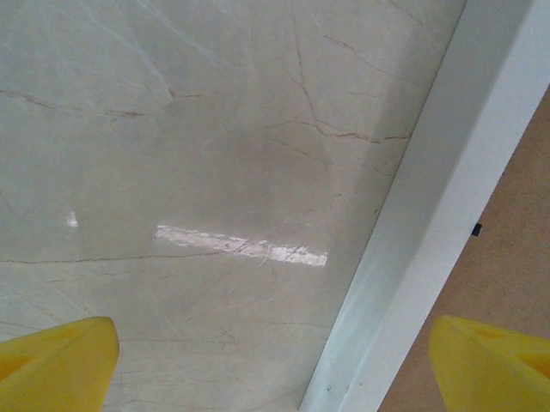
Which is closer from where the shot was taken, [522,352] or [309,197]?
[522,352]

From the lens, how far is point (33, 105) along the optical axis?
0.091 meters

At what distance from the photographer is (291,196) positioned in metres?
0.119

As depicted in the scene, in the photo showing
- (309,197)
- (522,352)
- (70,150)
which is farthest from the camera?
(309,197)

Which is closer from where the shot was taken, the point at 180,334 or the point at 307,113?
the point at 307,113

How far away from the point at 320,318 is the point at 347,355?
1.8 centimetres

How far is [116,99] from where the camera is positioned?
95 millimetres

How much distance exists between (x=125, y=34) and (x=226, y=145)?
0.040 m

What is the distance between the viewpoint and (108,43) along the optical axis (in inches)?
3.51

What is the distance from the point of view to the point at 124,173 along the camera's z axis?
10.4 cm

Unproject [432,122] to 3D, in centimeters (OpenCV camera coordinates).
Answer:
(5.4, -2.8, 11.1)

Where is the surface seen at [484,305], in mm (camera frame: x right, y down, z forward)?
(102, 47, 160)

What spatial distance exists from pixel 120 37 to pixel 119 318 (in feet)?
0.310

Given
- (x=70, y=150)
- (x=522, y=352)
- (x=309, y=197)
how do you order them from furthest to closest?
(x=309, y=197) → (x=70, y=150) → (x=522, y=352)

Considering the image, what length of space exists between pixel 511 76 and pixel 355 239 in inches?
2.80

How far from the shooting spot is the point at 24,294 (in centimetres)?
11.2

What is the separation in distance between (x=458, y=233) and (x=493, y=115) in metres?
0.038

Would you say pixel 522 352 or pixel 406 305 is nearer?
pixel 522 352

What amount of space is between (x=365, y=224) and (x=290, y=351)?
6.7 centimetres

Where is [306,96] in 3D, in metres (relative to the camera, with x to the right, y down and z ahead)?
(0.011, -0.035, 0.106)

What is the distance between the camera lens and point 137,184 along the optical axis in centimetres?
10.6

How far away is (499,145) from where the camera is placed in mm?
99

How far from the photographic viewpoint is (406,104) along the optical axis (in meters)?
0.114
